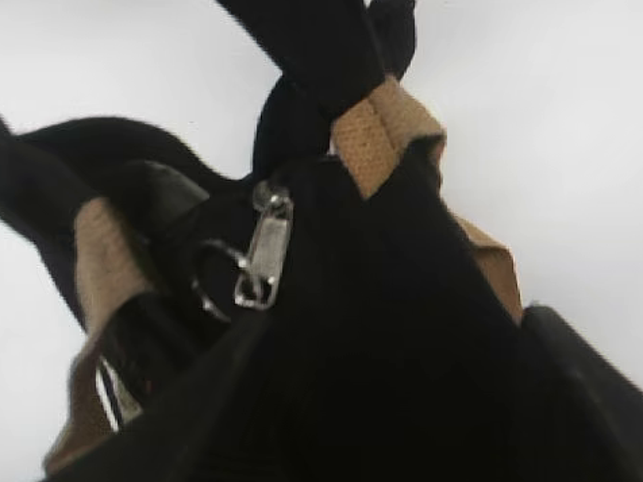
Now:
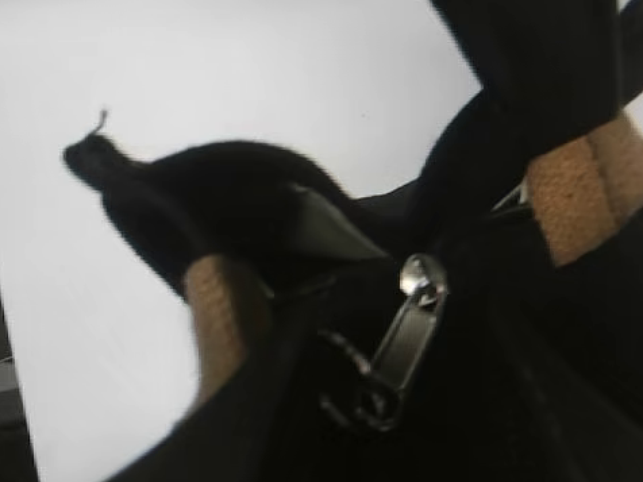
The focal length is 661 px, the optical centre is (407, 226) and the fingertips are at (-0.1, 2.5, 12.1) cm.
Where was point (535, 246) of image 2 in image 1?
[348, 187]
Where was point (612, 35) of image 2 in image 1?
[364, 18]
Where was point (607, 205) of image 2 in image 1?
[389, 145]
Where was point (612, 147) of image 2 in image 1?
[386, 102]
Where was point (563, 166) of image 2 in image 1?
[356, 123]
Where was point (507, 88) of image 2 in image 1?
[300, 70]
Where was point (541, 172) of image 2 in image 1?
[341, 130]
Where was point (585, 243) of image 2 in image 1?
[381, 176]
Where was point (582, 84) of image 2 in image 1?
[353, 56]
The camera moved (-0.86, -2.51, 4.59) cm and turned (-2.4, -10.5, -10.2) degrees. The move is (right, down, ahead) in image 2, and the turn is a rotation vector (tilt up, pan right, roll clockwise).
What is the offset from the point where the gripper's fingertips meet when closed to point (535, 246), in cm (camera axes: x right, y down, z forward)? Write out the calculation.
Match in image 1: (348, 187)
Lens distortion: small
With the camera's turn undone = (348, 187) rotated by (2.4, 10.5, 10.2) degrees = (479, 160)
Shift in y = 160 - 246 = -86 px
Pixels from centre = 160 - 226 = -66 px
Depth = (focal length * move down - pixels from centre * move ahead) / shift = (661 * (-2.51) - (-66) * 4.59) / (-86) = (-1659.11 - (-302.94)) / (-86) = -1356.17 / (-86) = 15.8 cm
Right of the camera = (x - centre x) * depth / focal length = (535 - 407) * 15.8 / 661 = 3.1 cm
Down from the camera = (y - centre y) * depth / focal length = (246 - 226) * 15.8 / 661 = 0.5 cm
From the fingertips = (right, down, depth) - fingertips = (3.1, 0.5, 15.8) - (-0.1, 2.5, 12.1) = (3.2, -2.0, 3.7) cm
Between the fingers? no
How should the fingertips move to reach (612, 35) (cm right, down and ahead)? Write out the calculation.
Match in image 1: (364, 18)
Lens distortion: small
With the camera's turn undone = (364, 18) rotated by (2.4, 10.5, 10.2) degrees = (526, -9)
Shift in x = 526 - 612 = -86 px
Pixels from centre = 526 - 407 = 119 px
Depth = (focal length * move right - pixels from centre * move ahead) / shift = (661 * (-0.86) - 119 * 4.59) / (-86) = (-568.46 - 546.21) / (-86) = -1114.67 / (-86) = 13.0 cm
Right of the camera = (x - centre x) * depth / focal length = (612 - 407) * 13.0 / 661 = 4.0 cm
Down from the camera = (y - centre y) * depth / focal length = (35 - 226) * 13.0 / 661 = -3.8 cm
From the fingertips = (right, down, depth) - fingertips = (4.0, -3.8, 13.0) - (-0.1, 2.5, 12.1) = (4.1, -6.3, 0.9) cm
Between the fingers? no
